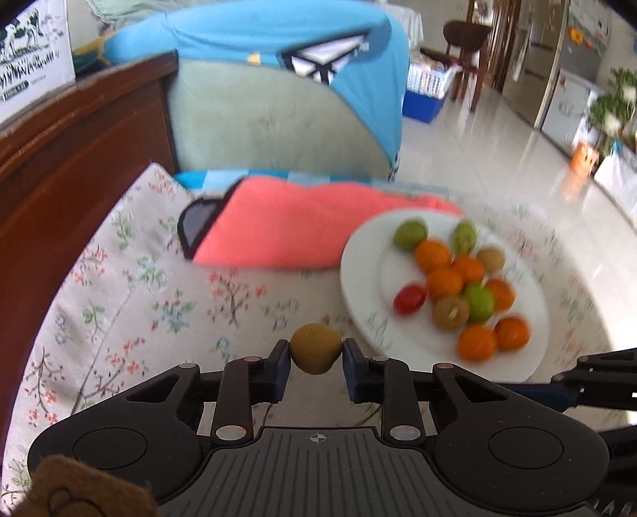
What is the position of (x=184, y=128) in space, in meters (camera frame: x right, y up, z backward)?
(-0.193, 0.210, -0.357)

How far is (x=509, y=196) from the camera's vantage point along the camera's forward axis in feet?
3.478

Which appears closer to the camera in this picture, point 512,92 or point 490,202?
point 490,202

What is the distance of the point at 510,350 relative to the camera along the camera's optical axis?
0.196m

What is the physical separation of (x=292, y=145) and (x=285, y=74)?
3.97 inches

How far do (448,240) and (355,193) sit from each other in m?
0.111

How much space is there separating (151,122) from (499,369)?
0.452 m

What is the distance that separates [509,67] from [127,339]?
4659mm

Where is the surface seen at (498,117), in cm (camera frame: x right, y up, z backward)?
(162.4, 143.2, -205.7)

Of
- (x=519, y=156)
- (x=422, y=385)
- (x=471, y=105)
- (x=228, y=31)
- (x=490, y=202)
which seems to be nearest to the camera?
(x=422, y=385)

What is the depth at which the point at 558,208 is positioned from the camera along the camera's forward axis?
108.6 cm

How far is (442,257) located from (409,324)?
0.070 meters

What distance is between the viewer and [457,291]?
0.736 feet

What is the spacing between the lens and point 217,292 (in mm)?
240

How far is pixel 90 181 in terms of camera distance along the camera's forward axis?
0.704 ft

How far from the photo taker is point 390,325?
0.701 ft

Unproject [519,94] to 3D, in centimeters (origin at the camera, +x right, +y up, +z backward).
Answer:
(220.1, 198.2, -225.1)

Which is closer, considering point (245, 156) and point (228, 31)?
point (228, 31)

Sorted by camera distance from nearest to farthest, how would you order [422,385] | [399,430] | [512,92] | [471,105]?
[399,430], [422,385], [471,105], [512,92]

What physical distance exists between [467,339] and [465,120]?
214.9 centimetres

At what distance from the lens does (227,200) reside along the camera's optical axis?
261mm

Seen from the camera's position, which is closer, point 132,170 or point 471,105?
point 132,170

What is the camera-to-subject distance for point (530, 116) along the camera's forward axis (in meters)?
2.120
